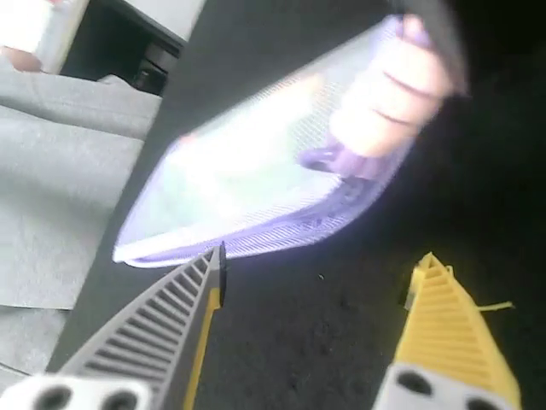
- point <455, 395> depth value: 73 millimeters
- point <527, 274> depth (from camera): 146 millimeters
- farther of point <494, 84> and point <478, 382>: point <494, 84>
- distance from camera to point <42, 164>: 575 millimeters
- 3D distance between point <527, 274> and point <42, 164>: 609 millimeters
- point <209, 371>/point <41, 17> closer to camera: point <209, 371>
